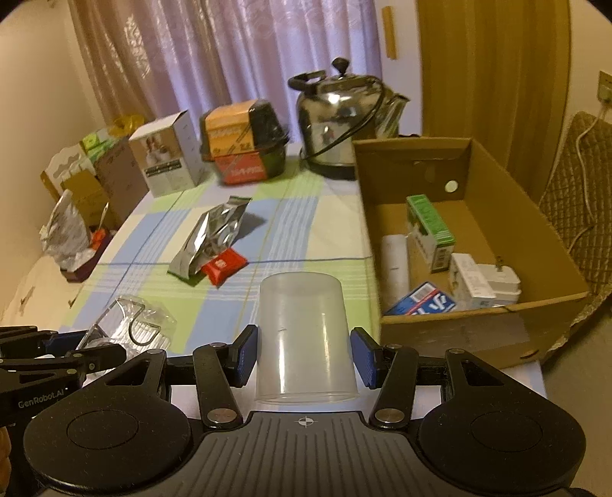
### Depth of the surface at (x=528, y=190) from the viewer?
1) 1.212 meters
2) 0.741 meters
2

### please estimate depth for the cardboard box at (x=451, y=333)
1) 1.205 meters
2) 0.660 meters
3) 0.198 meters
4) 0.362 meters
3

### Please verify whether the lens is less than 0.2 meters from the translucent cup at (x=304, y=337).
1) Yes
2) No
1

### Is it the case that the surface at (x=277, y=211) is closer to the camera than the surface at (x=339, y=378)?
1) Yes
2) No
2

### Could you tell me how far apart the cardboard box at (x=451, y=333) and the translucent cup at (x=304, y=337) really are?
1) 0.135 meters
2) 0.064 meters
1

